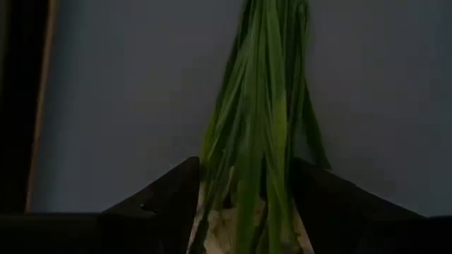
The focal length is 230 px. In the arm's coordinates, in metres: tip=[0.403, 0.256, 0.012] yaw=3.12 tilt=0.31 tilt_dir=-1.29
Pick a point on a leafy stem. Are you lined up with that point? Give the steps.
Leafy stem: pixel (258, 141)
Going straight down, the gripper lands at: (248, 168)
Gap right in the picture: about 0.004 m
Gap up in the picture: about 0.014 m
Picture right, in the arm's axes = (cos(yaw), sin(yaw)) = (cos(3.12), sin(3.12)) = (-1.000, 0.022)
Picture up, in the arm's axes = (-sin(yaw), cos(yaw)) = (-0.022, -1.000)
Move = gap right * picture right + gap up * picture up = 0.004 * (-1.000, 0.022) + 0.014 * (-0.022, -1.000) = (-0.004, -0.014) m
New position = tip + move = (0.403, 0.256) + (-0.004, -0.014) = (0.399, 0.242) m
Length of the move = sqrt((-0.004)^2 + (-0.014)^2) = 0.015 m
Lined up (within 0.02 m)? 0.015 < 0.02, so yes
